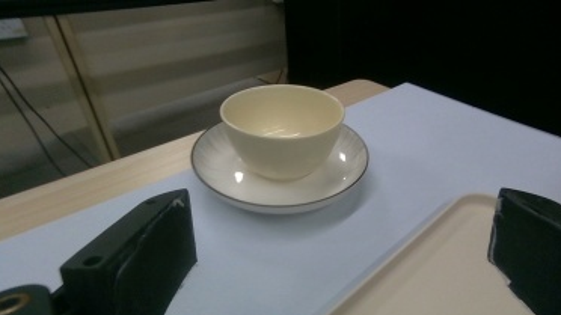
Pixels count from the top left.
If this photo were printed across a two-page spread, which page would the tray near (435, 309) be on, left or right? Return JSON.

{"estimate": "right"}

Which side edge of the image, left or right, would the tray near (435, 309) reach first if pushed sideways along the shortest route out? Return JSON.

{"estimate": "right"}

